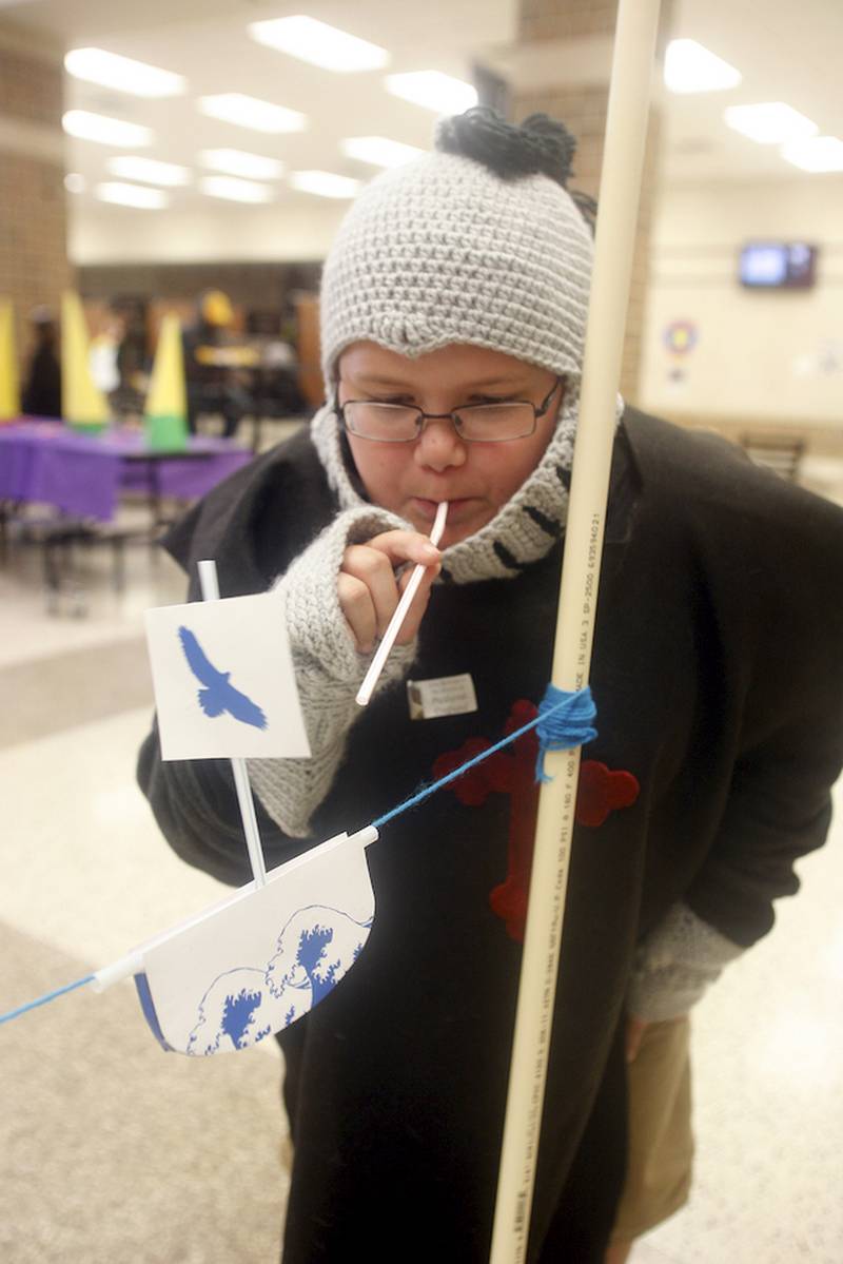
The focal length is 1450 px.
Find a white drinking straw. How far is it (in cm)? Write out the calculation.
Location: (239, 764)
Endpoints: (207, 563), (259, 883)
Size in pixels = sqrt((259 - 207)^2 + (883 - 563)^2) = 324 px
Real size ≈ 16.6 cm
Distance = focal length * real size / size in pixels = 1450 * 16.6 / 324 = 74.3 cm
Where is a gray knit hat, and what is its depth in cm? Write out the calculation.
Location: (465, 249)
Endpoints: (321, 323), (571, 198)
Size in pixels = sqrt((571 - 321)^2 + (323 - 198)^2) = 280 px
Real size ≈ 18.7 cm
Distance = focal length * real size / size in pixels = 1450 * 18.7 / 280 = 96.8 cm
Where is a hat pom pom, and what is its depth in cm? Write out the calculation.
Location: (509, 143)
Endpoints: (437, 129), (572, 156)
Size in pixels = sqrt((572 - 437)^2 + (156 - 129)^2) = 138 px
Real size ≈ 9.4 cm
Distance = focal length * real size / size in pixels = 1450 * 9.4 / 138 = 98.8 cm
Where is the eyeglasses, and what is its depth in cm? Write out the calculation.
Location: (462, 419)
Endpoints: (342, 421), (543, 416)
Size in pixels = sqrt((543 - 342)^2 + (421 - 416)^2) = 201 px
Real size ≈ 13.4 cm
Distance = focal length * real size / size in pixels = 1450 * 13.4 / 201 = 96.7 cm
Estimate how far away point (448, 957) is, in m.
1.07
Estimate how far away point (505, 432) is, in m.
0.97
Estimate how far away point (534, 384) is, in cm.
98.1
